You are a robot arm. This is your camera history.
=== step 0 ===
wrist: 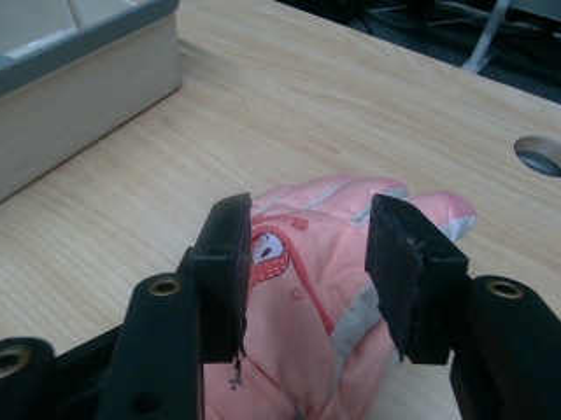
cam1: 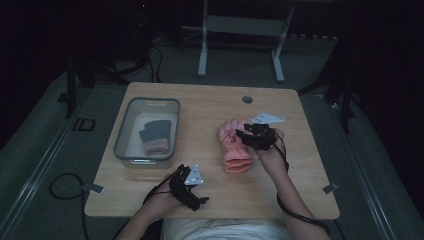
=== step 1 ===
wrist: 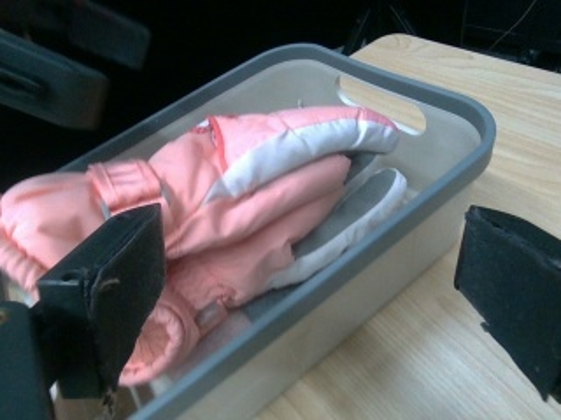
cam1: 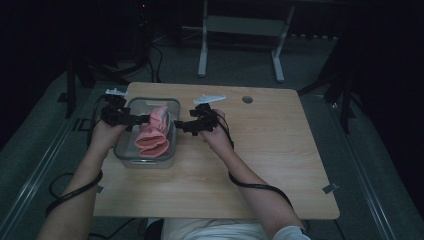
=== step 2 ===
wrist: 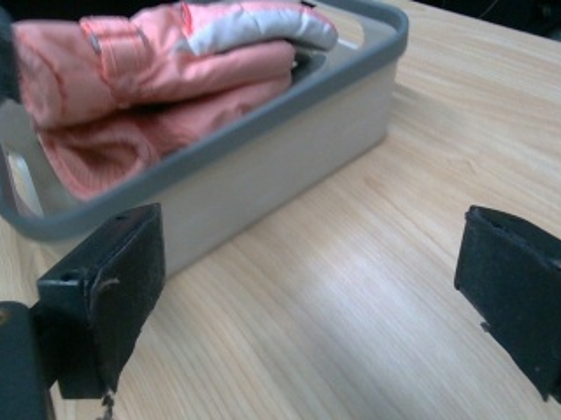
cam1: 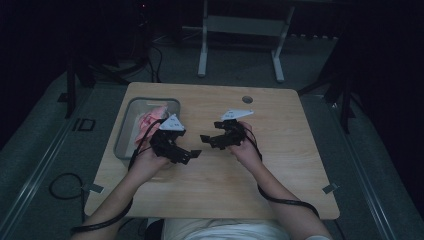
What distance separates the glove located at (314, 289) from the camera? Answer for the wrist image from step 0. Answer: 14.0 cm
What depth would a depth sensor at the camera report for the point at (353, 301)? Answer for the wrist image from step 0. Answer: 13.5 cm
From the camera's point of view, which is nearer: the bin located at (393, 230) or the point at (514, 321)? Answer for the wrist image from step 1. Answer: the point at (514, 321)
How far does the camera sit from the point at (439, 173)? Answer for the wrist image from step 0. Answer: 30.1 cm
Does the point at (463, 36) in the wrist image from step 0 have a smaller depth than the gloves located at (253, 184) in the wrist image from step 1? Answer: no
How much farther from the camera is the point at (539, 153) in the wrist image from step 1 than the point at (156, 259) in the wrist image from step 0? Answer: 4.5 cm
